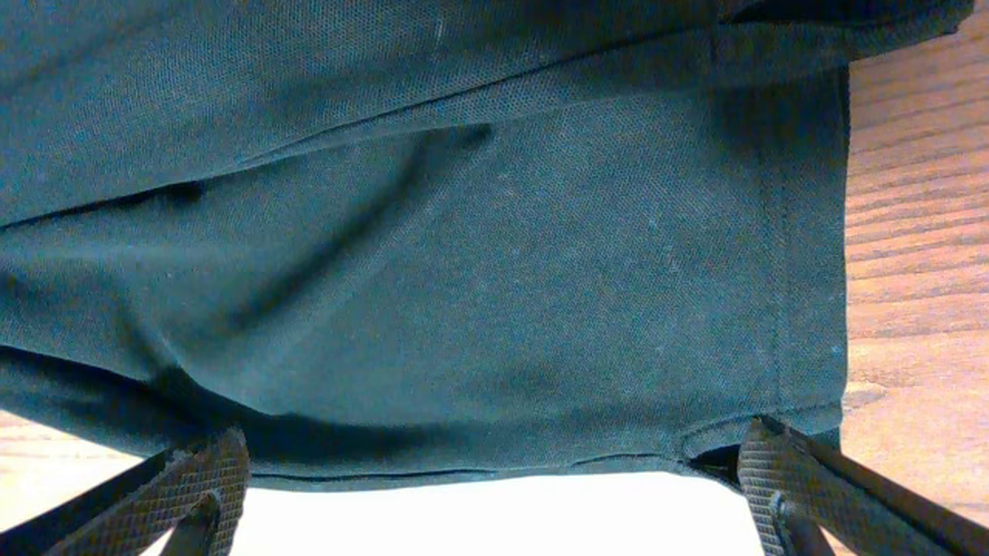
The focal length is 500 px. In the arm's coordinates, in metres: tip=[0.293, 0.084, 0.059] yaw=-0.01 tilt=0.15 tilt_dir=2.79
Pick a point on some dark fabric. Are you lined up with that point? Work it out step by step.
Dark fabric: at (424, 233)
Spot straight below the gripper: (522, 303)
Error right in the image ≈ -0.030 m
Error up in the image ≈ 0.022 m
Image right, in the arm's axes = (cos(yaw), sin(yaw)) = (cos(-0.01), sin(-0.01)) = (1.000, -0.010)
Image up, in the arm's axes = (-sin(yaw), cos(yaw)) = (0.010, 1.000)
Move = error right × image right + error up × image up = -0.030 × (1.000, -0.010) + 0.022 × (0.010, 1.000) = (-0.030, 0.022) m
Target = tip + move = (0.293, 0.084) + (-0.030, 0.022) = (0.263, 0.106) m
Length of the move = √((-0.030)² + 0.022²) = 0.037 m
Lined up (within 0.02 m)? 0.037 ≥ 0.02, so no
